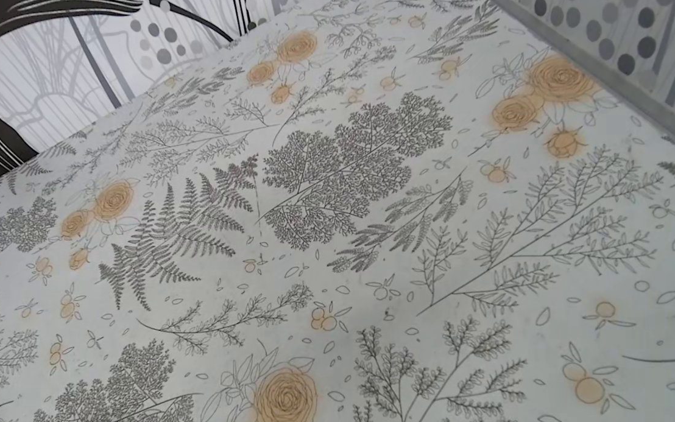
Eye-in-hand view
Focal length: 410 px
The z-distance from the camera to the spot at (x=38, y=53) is 0.367 metres.
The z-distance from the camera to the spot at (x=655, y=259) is 0.237 metres.
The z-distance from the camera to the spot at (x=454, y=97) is 0.326 metres.
